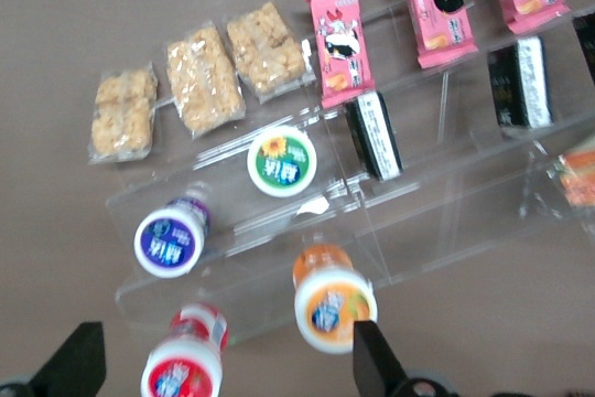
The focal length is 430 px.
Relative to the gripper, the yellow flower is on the right.
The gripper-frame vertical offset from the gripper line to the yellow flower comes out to 5.6 cm up.
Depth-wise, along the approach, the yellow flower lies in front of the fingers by 18.8 cm.
